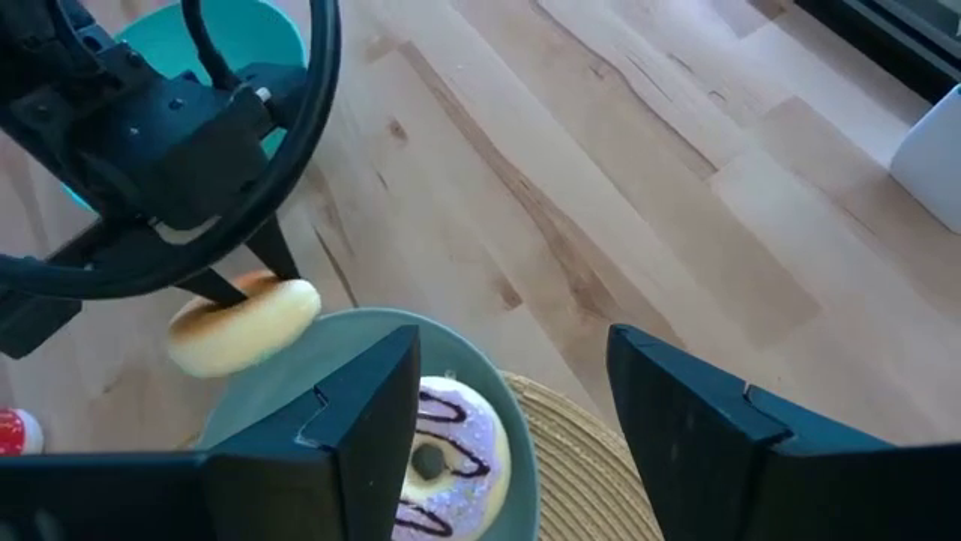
Check whether the white-purple donut sits less than 7 centimetres away from the jaw tips.
A. No B. Yes
A.
